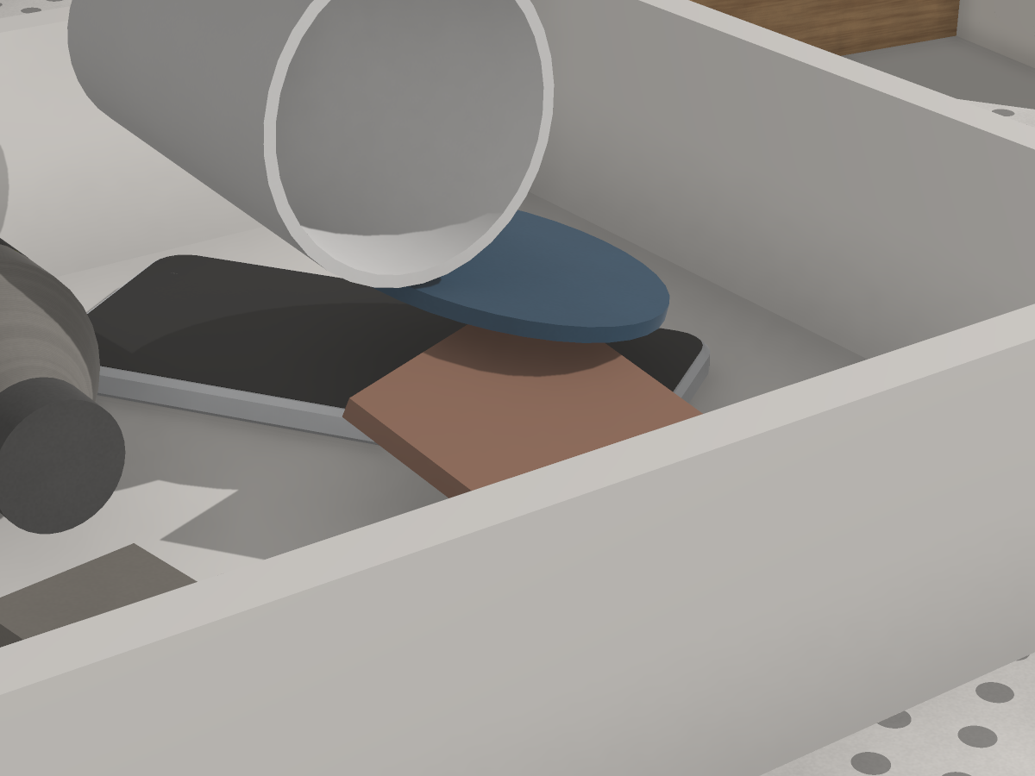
Between pixel (516, 515) and pixel (312, 539), the one that comes first in depth is pixel (516, 515).
The camera is separated from pixel (879, 31) by 364.3 cm.
Weighing pixel (196, 202) against pixel (1026, 541) for camera distance, the nearer is pixel (1026, 541).
Pixel (1013, 328) sits 46.1 cm from the camera.
Pixel (292, 386) lies at roughly 57.9 cm from the camera.
